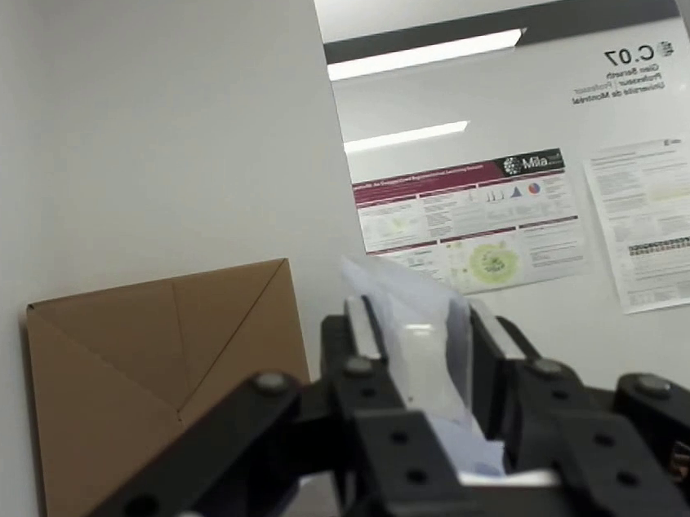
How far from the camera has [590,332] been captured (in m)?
2.153

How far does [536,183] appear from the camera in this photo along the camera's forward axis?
7.576 ft

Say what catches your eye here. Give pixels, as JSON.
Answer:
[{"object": "blurred jug", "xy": [426, 367]}]

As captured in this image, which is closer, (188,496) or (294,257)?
(188,496)

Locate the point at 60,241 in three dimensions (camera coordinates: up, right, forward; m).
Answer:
(0.036, -0.603, 1.231)

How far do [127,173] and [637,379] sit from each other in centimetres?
127.8

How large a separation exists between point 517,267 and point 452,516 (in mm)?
2238

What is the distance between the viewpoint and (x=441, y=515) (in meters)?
0.079

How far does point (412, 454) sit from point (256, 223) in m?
1.180

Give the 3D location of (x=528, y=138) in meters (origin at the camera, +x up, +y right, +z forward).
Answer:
(0.461, 0.698, 2.360)

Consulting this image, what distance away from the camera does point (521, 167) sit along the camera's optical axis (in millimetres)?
2333

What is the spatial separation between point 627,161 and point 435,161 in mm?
689

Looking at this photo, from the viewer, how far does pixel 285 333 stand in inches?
43.09

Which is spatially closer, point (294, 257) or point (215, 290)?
point (215, 290)

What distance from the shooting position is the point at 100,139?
1289mm

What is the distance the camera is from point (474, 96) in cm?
243.1

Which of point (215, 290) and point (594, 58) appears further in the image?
point (594, 58)

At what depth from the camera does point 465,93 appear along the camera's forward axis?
7.998 ft
